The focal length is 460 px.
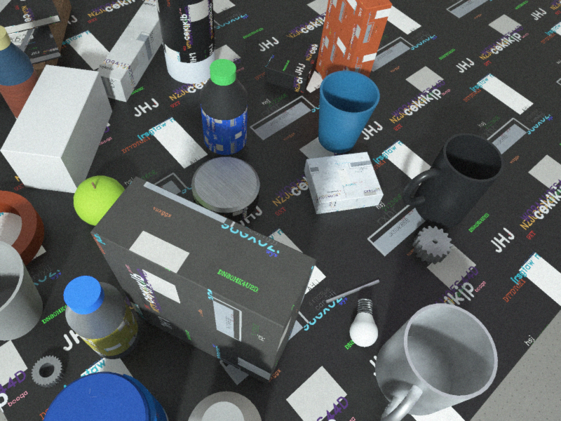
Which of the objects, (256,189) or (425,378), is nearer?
(425,378)

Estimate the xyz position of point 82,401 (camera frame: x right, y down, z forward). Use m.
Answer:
(-0.154, 0.149, 0.358)

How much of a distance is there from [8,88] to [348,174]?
43.8 centimetres

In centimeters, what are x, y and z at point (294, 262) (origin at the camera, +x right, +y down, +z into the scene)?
(1.1, 3.8, 34.1)

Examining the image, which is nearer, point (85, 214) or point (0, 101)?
point (85, 214)

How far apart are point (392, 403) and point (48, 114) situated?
1.664 ft

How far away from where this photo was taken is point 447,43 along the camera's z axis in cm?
80.3

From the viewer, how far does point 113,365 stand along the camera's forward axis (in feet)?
1.585

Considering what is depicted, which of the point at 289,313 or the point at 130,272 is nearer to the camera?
the point at 289,313

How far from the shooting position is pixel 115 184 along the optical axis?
1.778ft

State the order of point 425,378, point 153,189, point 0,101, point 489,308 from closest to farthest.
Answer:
point 153,189
point 425,378
point 489,308
point 0,101

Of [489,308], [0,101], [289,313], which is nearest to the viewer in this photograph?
[289,313]

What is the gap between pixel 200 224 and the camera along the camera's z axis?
351mm

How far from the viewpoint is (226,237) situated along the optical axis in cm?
34.7

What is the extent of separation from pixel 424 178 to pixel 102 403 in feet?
1.316

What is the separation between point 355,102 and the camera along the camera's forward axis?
0.640m

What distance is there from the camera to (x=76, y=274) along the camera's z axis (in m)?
0.531

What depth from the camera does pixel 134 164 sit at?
61.8 cm

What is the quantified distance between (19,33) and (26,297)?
0.411 meters

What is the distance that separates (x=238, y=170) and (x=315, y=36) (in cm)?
33.7

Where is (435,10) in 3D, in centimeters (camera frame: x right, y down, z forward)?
(28.5, -36.8, 84.8)

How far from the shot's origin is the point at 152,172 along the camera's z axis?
613 mm

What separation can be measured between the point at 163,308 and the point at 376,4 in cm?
43.3
